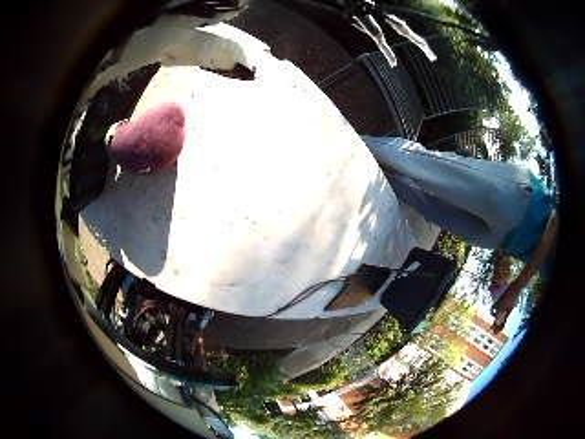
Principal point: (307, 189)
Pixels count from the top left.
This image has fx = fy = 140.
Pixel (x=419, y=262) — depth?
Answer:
Approximately 61.0 cm
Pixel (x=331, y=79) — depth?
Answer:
Approximately 67.5 cm
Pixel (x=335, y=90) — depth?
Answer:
Approximately 74.3 cm
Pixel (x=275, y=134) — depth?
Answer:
Approximately 22.6 cm
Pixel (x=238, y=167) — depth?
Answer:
Approximately 21.5 cm
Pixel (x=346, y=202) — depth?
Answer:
Approximately 33.7 cm
